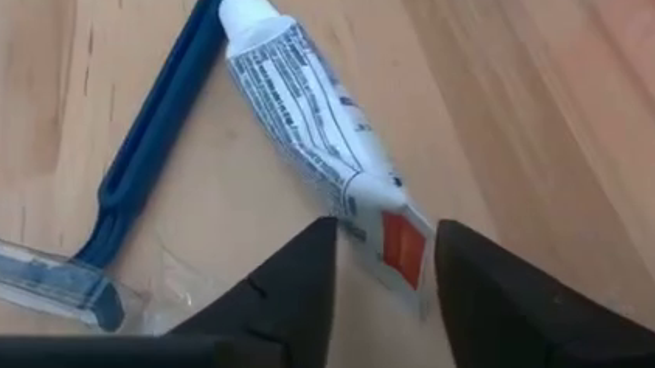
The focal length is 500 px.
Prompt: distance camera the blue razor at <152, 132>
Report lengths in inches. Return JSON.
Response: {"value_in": 5.4}

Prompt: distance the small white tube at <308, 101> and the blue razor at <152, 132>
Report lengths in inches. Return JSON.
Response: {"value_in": 1.9}

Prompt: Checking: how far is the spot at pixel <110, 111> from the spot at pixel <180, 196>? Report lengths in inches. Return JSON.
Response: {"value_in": 1.6}

